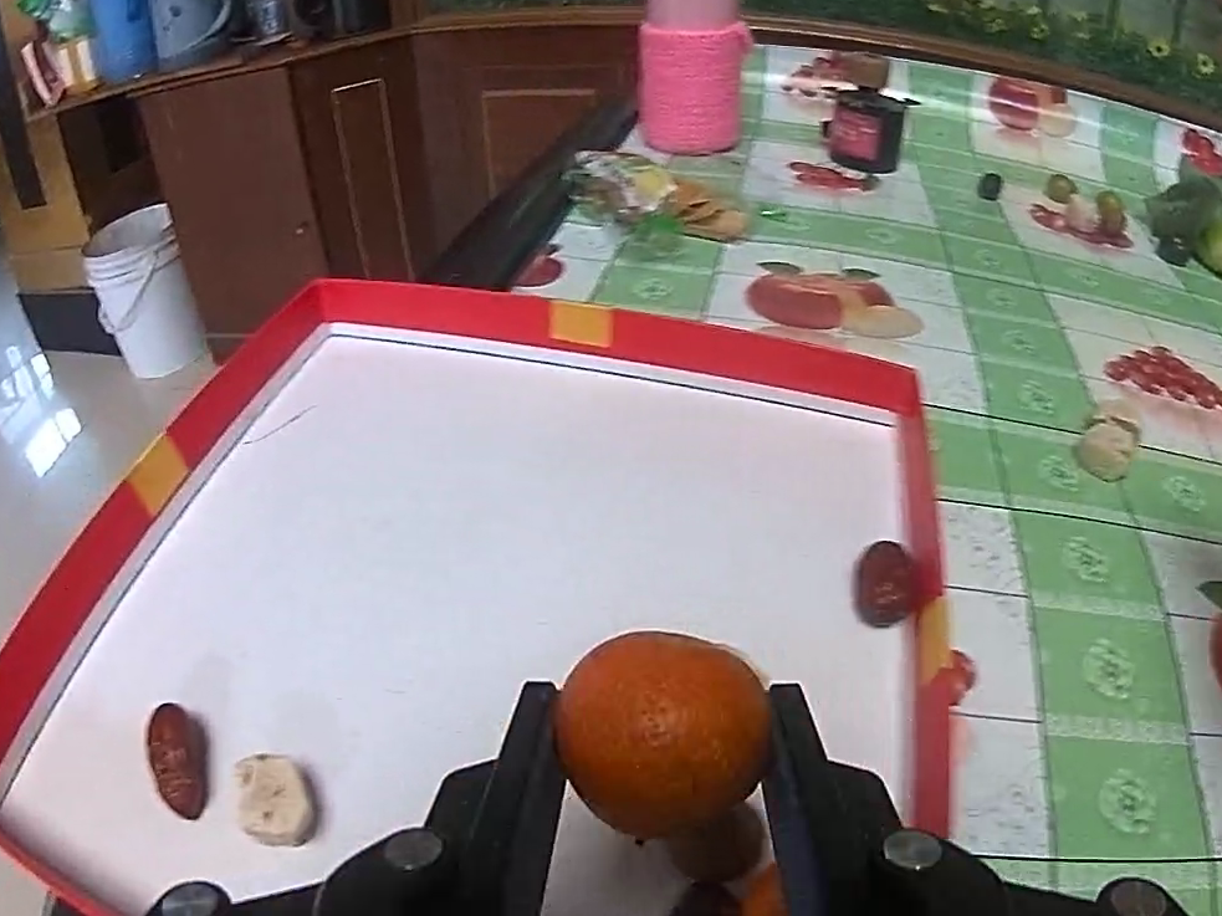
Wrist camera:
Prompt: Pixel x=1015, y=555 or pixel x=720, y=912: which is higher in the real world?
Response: pixel x=720, y=912

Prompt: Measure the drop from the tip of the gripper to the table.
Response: around 2.9 inches

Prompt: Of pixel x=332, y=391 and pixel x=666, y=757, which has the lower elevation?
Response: pixel x=332, y=391

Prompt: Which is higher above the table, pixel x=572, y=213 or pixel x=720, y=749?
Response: pixel x=720, y=749

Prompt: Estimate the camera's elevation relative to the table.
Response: around 7.5 inches

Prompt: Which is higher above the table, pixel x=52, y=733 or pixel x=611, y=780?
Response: pixel x=611, y=780

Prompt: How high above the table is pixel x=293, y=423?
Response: around 0.6 inches

